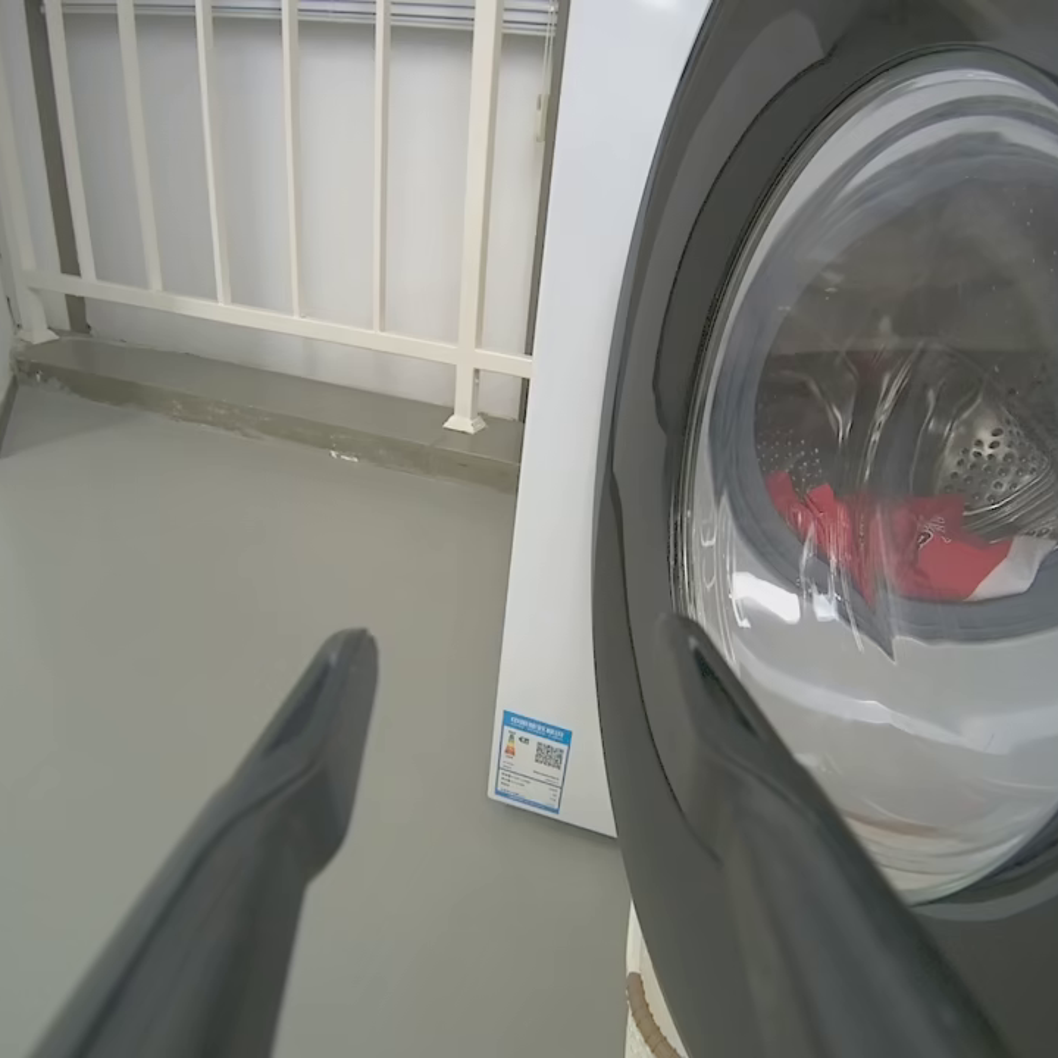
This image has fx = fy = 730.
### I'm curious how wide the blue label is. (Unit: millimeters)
62 mm.

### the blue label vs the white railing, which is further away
The white railing.

